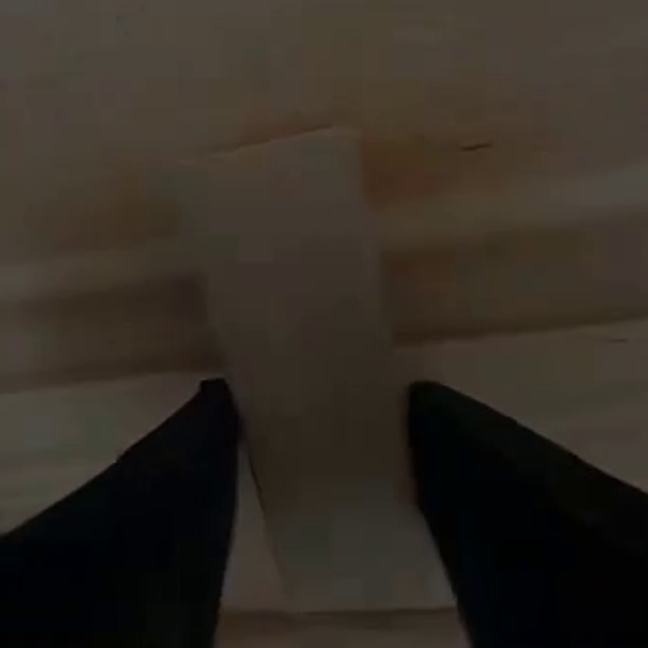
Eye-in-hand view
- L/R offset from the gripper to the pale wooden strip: Left by 0.6 cm.
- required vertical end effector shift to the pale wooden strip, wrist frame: Up by 1.3 cm.
